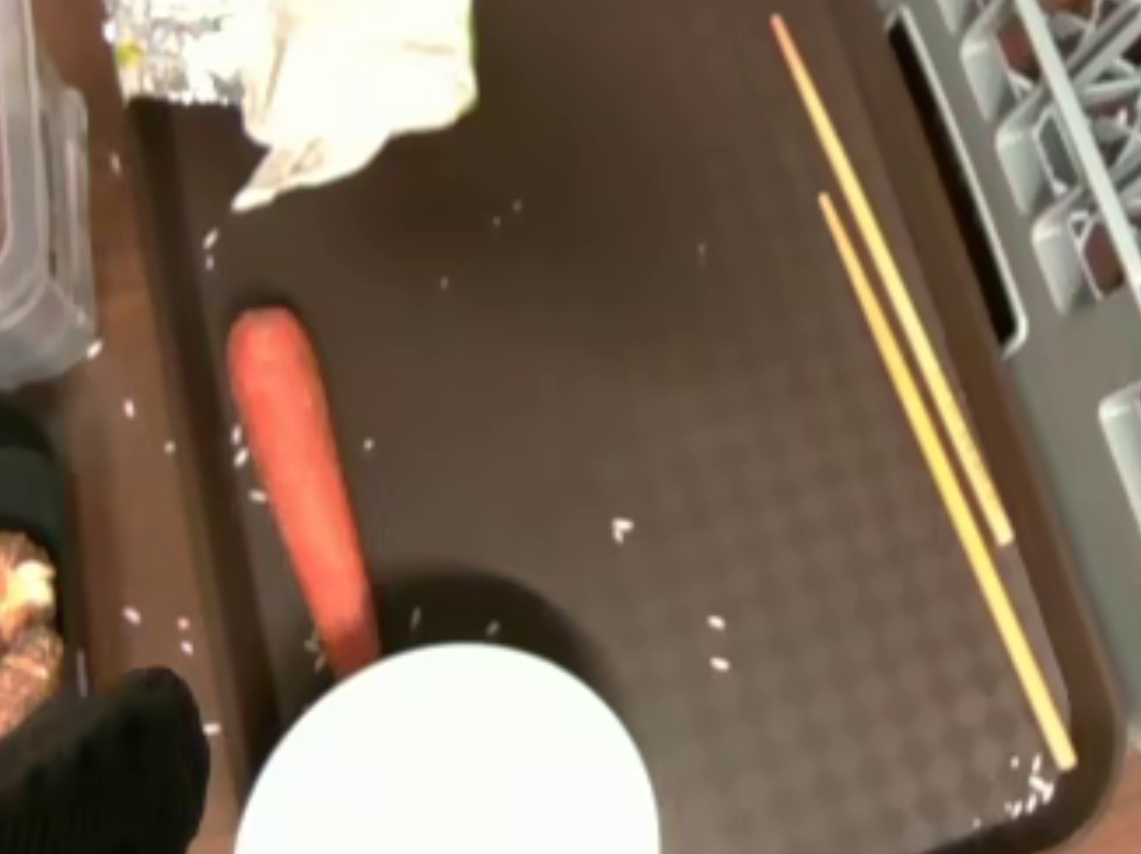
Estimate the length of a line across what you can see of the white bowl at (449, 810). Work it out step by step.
True span ≈ 11.4 cm
Edge pixels: (253, 796), (652, 796)
Span in pixels = 652 - 253 = 399 px
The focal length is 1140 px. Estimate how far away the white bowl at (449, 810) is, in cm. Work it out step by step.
Distance from the camera = focal length · true span / span in pixels = 1140 · 11.4 / 399 = 32.6 cm
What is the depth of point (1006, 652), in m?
0.428
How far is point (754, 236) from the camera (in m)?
0.458
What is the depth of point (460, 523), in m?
0.399
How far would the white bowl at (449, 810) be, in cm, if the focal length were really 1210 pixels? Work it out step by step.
Distance from the camera = focal length · true span / span in pixels = 1210 · 11.4 / 399 = 34.6 cm
